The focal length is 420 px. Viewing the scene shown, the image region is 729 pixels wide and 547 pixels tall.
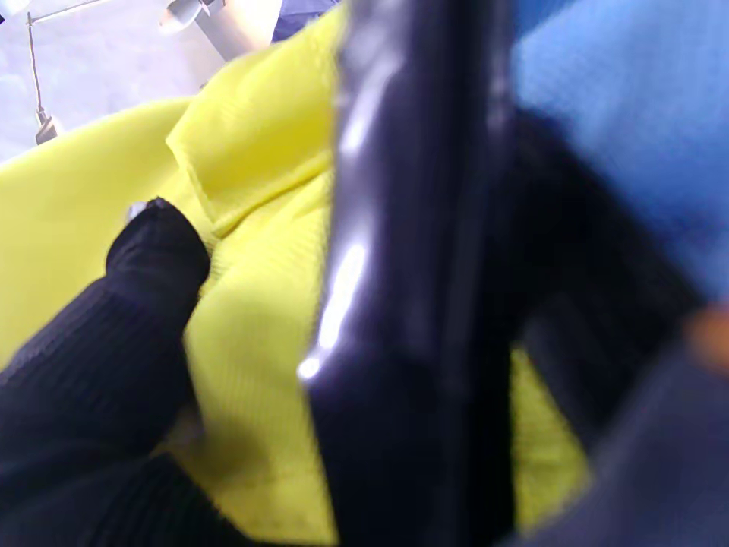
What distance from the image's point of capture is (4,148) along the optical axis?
606 mm

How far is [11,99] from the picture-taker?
2.051 feet

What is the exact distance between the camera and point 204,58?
675mm

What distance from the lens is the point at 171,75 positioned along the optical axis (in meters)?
0.662

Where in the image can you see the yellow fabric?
(23, 251)
